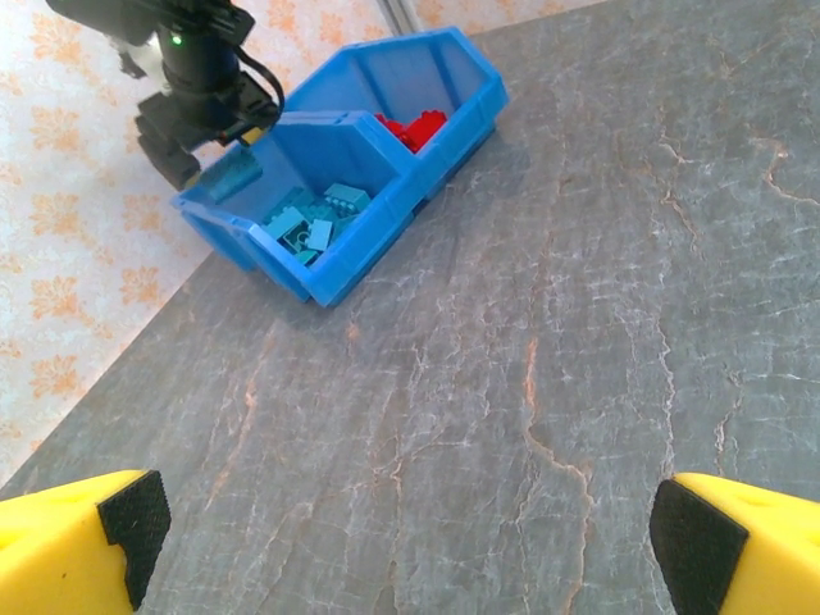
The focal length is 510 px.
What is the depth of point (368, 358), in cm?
42.4
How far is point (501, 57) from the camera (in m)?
0.683
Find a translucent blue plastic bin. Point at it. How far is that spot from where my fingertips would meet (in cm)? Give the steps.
Where the fingertips would meet: pixel (410, 495), depth ≈ 9.4 cm
Translucent blue plastic bin: pixel (328, 140), depth ≈ 51.8 cm
Ahead = object depth - fingertip depth = 51.8 - 9.4 = 42.4 cm
Right of the fingertips ≈ -7.9 cm
Down from the fingertips ≈ -20.8 cm
Straight-line distance = sqrt(ahead^2 + right^2 + down^2) = sqrt(42.4^2 + (-7.9)^2 + (-20.8)^2) = 47.9 cm
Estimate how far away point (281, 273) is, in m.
0.473
